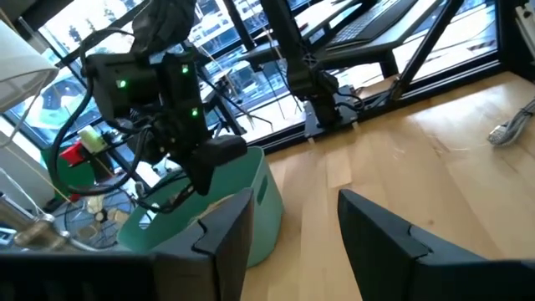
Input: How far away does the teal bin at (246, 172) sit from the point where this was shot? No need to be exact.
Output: 0.54 m.
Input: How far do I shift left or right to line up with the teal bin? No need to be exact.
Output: 0.06 m left.
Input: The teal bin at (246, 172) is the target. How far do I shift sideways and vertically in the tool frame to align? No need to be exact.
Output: 0.06 m left, then 0.16 m down.
